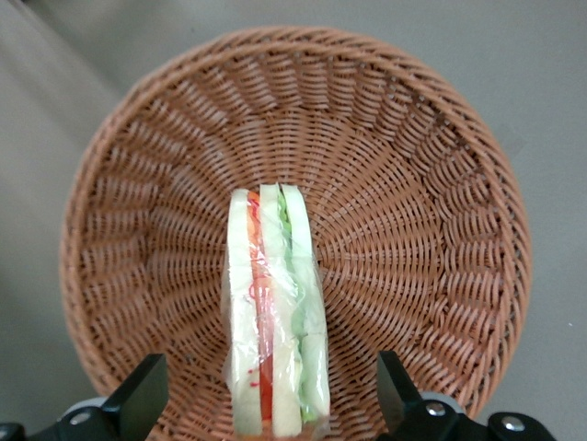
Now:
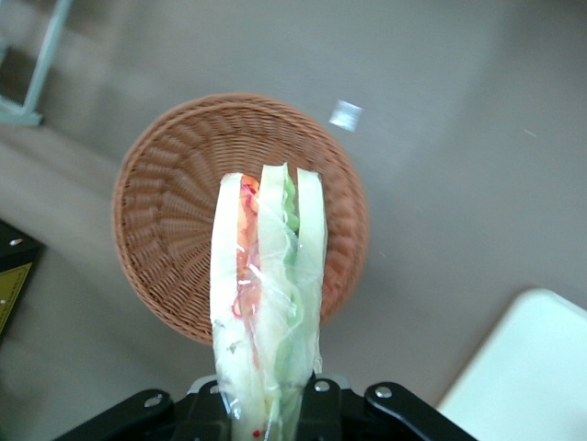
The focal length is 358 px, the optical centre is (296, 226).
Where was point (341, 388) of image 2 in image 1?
on the gripper
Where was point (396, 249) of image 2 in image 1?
[514, 379]
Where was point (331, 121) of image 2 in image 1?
hidden
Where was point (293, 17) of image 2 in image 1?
out of view
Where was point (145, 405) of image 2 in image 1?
on the gripper
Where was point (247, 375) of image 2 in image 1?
moved
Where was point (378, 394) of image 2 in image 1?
on the gripper
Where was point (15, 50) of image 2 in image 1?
out of view
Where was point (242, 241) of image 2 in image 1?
moved
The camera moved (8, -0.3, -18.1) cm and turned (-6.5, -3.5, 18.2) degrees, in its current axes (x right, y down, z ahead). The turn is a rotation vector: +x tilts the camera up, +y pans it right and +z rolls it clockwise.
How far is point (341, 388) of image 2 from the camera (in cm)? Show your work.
Match in image 1: it moves with the camera, so can't triangulate
Depth by eye ≈ 11.8 cm
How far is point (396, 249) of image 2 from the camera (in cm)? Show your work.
Match in image 1: (514, 379)
Lens distortion: small
Corrected for the turn = (514, 379) rotated by (6.5, 3.5, -18.2) degrees = (569, 260)
Shift in x = 569 - 396 = 173 px
Pixels from centre = 569 - 296 = 273 px
Depth = (focal length × move right - pixels from centre × move ahead) / shift = (358 × 8 - 273 × (-18.1)) / 173 = (2864 - (-4941.3)) / 173 = 7805.3 / 173 = 45.1 cm
